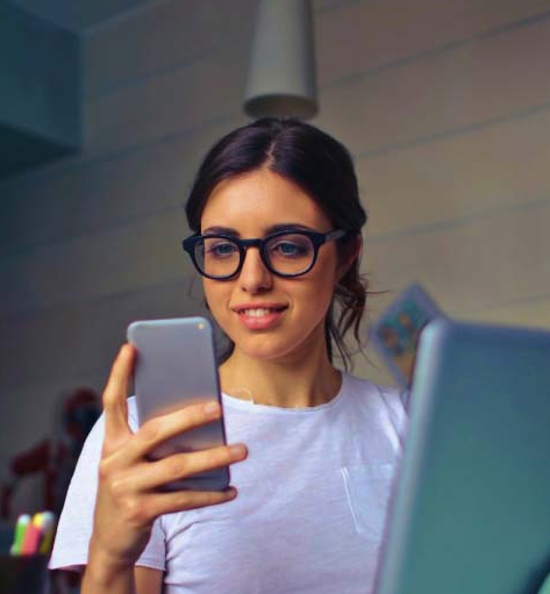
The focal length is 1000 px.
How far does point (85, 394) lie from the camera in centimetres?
370

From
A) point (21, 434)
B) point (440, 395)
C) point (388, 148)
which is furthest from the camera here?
point (21, 434)

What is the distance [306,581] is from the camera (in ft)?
4.17

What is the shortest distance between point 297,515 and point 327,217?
0.43m

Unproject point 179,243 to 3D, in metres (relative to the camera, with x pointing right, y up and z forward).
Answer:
(-0.35, 0.19, 3.67)

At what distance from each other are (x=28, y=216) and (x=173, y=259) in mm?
855

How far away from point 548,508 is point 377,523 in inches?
26.0

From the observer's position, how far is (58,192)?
409 cm

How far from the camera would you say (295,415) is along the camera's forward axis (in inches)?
56.4

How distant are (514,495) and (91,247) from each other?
340 cm

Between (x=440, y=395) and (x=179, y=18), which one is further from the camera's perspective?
(x=179, y=18)

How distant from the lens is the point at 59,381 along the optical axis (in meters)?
3.90

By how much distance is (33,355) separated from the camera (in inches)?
158

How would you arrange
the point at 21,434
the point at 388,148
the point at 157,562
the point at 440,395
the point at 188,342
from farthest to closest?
the point at 21,434 → the point at 388,148 → the point at 157,562 → the point at 188,342 → the point at 440,395

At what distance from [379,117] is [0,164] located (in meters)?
1.71

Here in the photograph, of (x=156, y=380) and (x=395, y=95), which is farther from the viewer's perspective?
(x=395, y=95)

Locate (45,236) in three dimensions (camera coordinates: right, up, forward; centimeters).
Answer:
(-94, 25, 410)

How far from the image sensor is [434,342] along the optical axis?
630mm

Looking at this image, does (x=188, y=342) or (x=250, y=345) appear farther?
(x=250, y=345)

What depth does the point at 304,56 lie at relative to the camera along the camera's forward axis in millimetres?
2580

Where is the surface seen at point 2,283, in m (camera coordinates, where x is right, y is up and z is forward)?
(-1.15, 0.06, 4.19)

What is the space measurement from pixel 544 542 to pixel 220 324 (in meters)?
0.80

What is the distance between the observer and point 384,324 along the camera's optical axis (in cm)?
308
